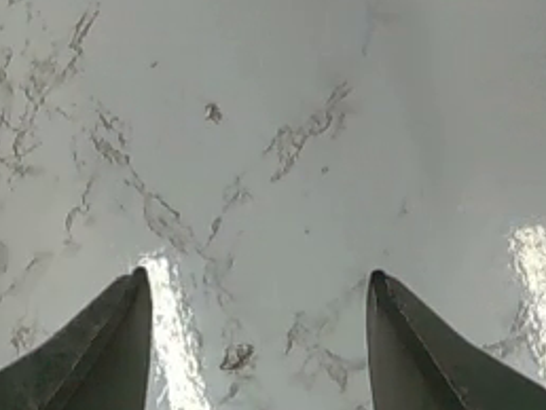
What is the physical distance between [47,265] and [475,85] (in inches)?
6.24

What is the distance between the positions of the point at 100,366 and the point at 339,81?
18.1 centimetres

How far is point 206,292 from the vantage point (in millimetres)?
282

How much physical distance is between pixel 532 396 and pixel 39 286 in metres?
0.230

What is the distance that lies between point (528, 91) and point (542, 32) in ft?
0.062

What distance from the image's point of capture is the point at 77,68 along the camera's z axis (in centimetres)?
28.6

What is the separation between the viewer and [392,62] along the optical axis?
0.265 meters

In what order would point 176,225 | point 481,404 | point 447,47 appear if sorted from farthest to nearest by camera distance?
point 176,225, point 447,47, point 481,404

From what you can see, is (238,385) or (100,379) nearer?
(100,379)

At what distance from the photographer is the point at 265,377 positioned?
279 millimetres

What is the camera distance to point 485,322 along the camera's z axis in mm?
264

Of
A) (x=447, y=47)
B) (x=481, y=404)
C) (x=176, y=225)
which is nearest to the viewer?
(x=481, y=404)

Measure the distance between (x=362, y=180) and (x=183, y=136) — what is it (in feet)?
0.205

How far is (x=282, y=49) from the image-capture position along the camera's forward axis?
0.272 m

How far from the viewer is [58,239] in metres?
0.291

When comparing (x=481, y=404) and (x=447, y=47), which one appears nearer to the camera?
(x=481, y=404)

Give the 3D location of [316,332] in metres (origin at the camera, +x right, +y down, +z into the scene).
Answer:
(0.014, 0.042, 0.275)

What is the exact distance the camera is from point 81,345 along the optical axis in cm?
11.0

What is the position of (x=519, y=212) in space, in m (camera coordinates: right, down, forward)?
(0.077, 0.002, 0.260)

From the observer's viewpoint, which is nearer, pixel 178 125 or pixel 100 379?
pixel 100 379

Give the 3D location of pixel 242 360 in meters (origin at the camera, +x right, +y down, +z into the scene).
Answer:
(-0.010, 0.052, 0.281)

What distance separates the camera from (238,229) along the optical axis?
0.278 m

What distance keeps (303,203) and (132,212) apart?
0.060 meters
